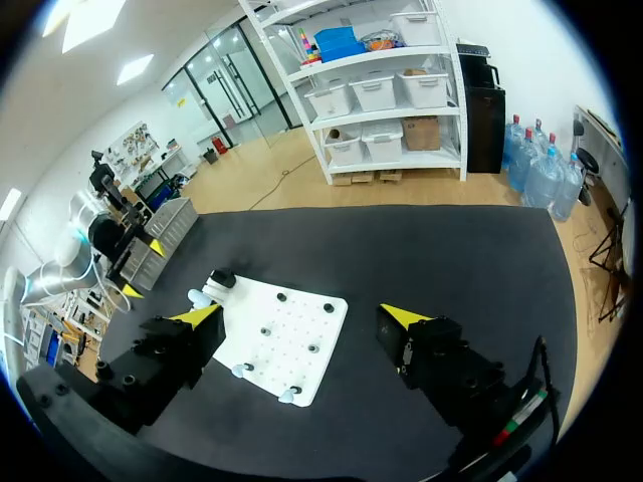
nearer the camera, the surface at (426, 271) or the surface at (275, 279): surface at (426, 271)
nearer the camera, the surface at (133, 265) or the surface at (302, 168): surface at (133, 265)
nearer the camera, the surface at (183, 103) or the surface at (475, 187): surface at (475, 187)
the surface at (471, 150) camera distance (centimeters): 113.0
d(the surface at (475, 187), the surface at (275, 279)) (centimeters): 156.8
